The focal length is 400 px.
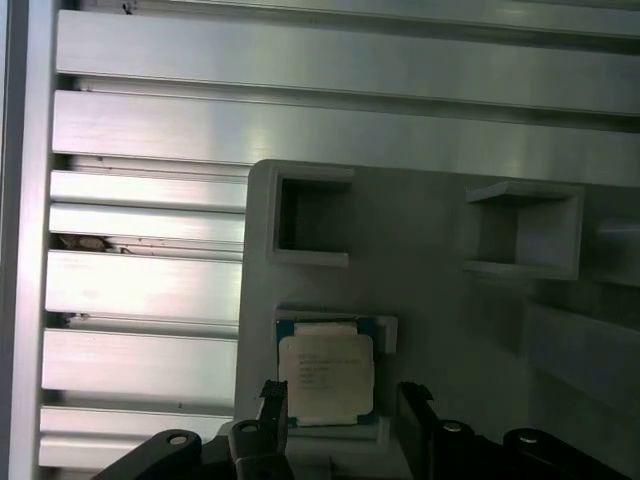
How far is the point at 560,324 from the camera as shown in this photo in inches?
6.72

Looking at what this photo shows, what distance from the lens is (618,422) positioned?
19.9cm

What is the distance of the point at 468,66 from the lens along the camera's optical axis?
0.199m

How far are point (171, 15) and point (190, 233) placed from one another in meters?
0.110

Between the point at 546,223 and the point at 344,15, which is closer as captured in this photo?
the point at 546,223

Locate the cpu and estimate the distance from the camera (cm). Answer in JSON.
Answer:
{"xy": [325, 371], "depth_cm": 17.9}

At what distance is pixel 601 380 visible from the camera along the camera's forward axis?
14.5 centimetres

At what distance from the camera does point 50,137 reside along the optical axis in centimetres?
19.5

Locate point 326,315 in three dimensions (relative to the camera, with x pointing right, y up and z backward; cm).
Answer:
(0.3, -3.3, -18.7)

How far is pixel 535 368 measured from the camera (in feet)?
0.648

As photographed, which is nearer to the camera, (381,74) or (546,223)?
(546,223)

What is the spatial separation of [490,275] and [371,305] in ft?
0.200

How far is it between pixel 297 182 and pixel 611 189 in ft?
0.520

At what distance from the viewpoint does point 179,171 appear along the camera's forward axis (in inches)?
7.81

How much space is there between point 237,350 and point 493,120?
0.174m

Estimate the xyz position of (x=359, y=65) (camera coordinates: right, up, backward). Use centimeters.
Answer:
(2.0, 9.0, -19.7)

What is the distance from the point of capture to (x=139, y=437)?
201 mm
